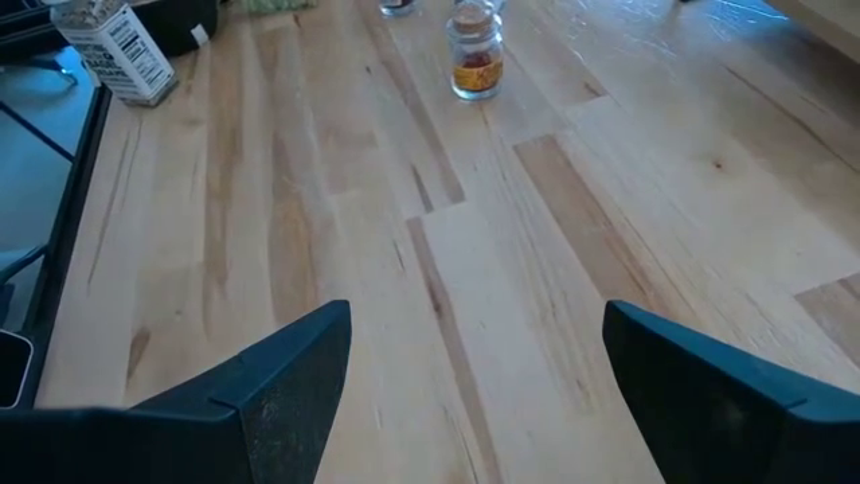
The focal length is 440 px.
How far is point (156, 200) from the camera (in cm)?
32.6
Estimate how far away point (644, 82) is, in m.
0.33
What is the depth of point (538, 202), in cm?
27.6
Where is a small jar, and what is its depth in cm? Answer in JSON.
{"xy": [473, 26], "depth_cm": 29.8}
